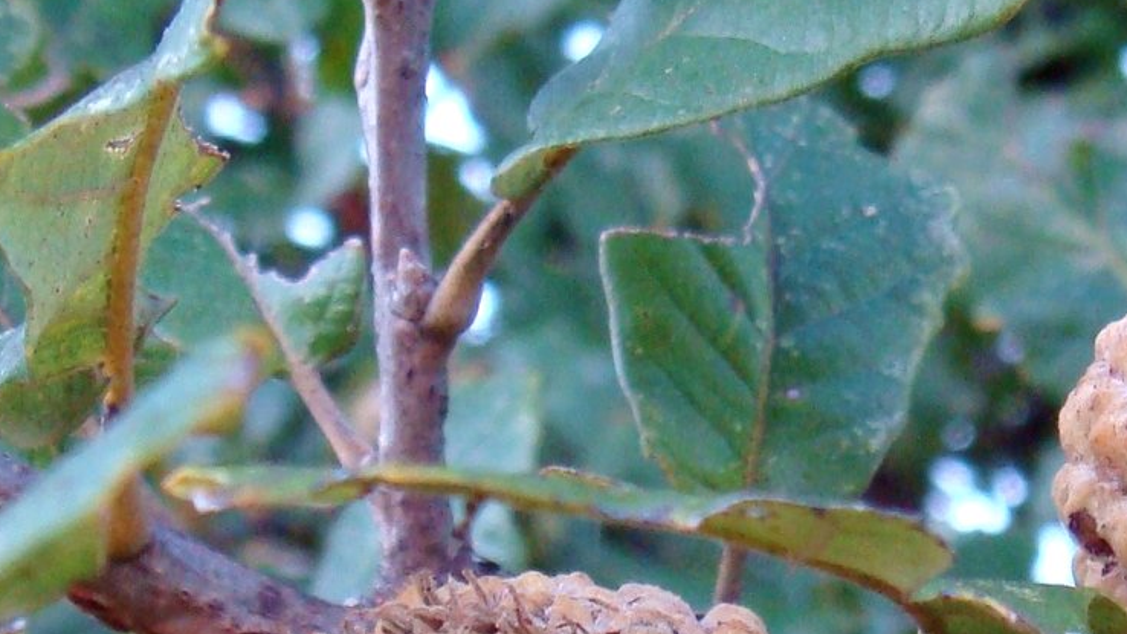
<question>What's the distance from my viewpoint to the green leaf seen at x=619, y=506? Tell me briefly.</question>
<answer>12.4 cm or so.</answer>
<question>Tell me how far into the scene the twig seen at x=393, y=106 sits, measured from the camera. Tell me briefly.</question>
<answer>Maybe 15.6 cm.</answer>
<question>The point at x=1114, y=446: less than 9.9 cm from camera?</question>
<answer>No</answer>
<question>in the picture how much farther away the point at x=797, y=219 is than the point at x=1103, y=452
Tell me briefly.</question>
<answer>3.8 cm.</answer>
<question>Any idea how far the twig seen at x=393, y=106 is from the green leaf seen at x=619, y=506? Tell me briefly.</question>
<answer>Roughly 4.2 cm.</answer>
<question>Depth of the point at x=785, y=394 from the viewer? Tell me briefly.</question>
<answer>Maybe 17.2 cm.</answer>
